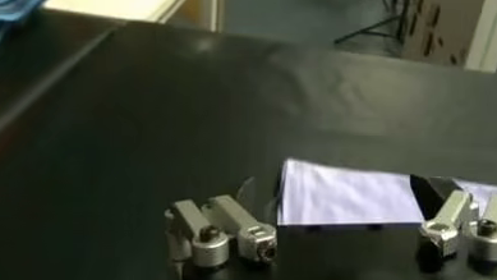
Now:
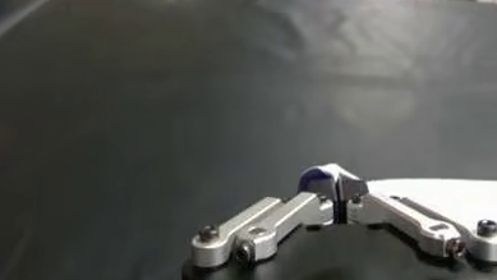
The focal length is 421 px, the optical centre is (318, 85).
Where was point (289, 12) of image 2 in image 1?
[297, 70]
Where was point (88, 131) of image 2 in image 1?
[135, 168]
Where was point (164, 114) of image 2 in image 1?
[194, 157]
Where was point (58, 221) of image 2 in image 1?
[117, 240]
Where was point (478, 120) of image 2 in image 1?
[444, 178]
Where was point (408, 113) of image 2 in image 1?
[388, 168]
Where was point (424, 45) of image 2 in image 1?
[408, 108]
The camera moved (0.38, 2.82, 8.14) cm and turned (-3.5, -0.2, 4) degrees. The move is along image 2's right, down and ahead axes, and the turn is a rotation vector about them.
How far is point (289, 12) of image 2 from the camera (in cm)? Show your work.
In image 1: (297, 70)
Lens distortion: small
Corrected for the turn = (297, 70) rotated by (3.5, 0.2, -4) degrees = (296, 46)
Parallax in y = 46 - 12 = 34 px
Pixels from centre = 46 - 85 = -39 px
Depth = (focal length × move down - pixels from centre × move ahead) / parallax = (421 × 2.82 - (-39) × 8.14) / 34 = (1187.22 - (-317.46)) / 34 = 1504.68 / 34 = 44.3 cm
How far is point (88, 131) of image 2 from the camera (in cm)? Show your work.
In image 1: (135, 168)
Lens distortion: small
Corrected for the turn = (135, 168) rotated by (3.5, 0.2, -4) degrees = (144, 154)
Parallax in x = 144 - 88 = 56 px
Pixels from centre = 144 - 318 = -174 px
Depth = (focal length × move right - pixels from centre × move ahead) / parallax = (421 × 0.38 - (-174) × 8.14) / 56 = (159.98 - (-1416.36)) / 56 = 1576.34 / 56 = 28.1 cm
